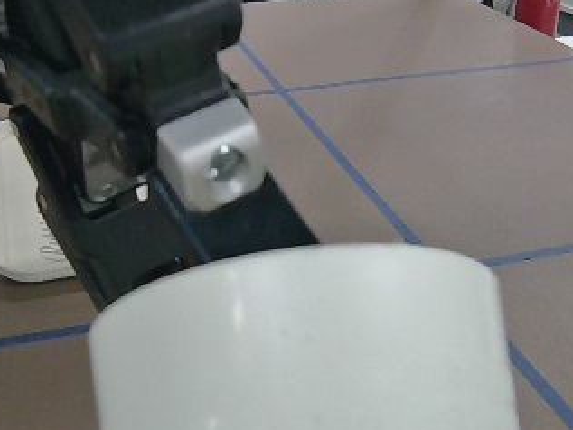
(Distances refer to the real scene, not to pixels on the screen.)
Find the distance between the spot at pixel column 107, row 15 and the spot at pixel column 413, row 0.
120.2 centimetres
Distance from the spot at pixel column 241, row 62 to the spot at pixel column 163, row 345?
95.6 centimetres
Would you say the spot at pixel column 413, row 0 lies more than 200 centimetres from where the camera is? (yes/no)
No
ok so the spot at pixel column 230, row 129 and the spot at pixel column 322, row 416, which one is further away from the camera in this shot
The spot at pixel column 230, row 129
